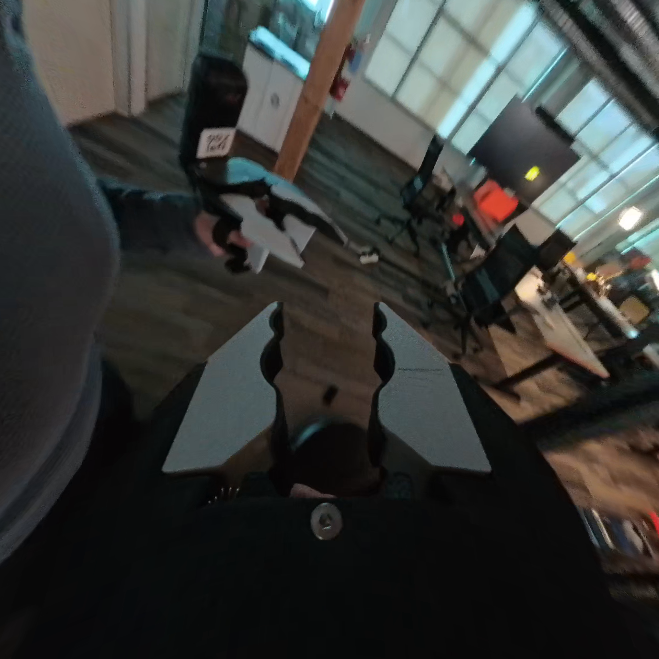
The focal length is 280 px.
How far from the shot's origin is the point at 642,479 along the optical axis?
111.39 inches

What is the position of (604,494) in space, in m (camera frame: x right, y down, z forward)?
(2.323, 1.394, 2.332)

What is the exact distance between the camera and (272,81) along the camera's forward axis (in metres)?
2.72

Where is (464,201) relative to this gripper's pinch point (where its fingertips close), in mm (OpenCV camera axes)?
(1650, -1552, 3224)

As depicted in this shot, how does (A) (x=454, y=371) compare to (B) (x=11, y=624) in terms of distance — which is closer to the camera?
(A) (x=454, y=371)

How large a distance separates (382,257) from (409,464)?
3069 millimetres

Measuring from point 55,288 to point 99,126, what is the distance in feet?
8.89

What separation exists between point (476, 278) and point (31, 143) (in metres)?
2.65

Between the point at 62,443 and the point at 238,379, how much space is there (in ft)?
0.99

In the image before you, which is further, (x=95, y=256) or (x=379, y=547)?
(x=95, y=256)

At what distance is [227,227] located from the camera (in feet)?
0.85

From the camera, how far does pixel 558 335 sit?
2.11m

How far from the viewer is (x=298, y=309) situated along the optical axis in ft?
6.12

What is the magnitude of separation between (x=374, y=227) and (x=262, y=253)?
3.37 metres

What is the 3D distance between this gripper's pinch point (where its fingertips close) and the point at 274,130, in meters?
3.63

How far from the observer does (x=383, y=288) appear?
258.1cm

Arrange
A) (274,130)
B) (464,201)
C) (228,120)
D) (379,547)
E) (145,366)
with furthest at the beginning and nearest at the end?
(464,201), (274,130), (145,366), (228,120), (379,547)

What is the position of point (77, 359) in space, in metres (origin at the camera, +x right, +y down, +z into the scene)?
(-0.215, 0.026, 0.235)

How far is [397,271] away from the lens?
2.96 metres

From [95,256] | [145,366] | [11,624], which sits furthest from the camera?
[145,366]

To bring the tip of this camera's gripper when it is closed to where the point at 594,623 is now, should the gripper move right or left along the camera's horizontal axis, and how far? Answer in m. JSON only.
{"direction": "right", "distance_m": 0.041}

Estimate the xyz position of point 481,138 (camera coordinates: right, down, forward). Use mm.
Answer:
(2604, -3275, 4740)

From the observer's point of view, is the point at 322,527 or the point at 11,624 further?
the point at 11,624

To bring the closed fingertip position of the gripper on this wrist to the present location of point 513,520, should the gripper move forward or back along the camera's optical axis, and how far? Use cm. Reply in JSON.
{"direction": "back", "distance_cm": 10.0}

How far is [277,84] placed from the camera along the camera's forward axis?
272.9 centimetres

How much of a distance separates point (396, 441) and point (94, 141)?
2.73m

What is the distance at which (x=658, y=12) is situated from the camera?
283.7cm
